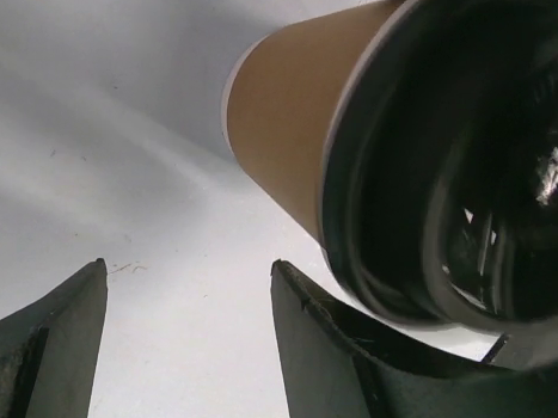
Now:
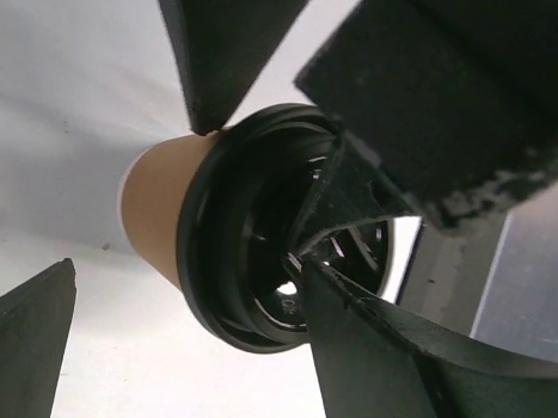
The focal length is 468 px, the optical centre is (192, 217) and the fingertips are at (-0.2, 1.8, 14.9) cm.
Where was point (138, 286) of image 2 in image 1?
[234, 204]
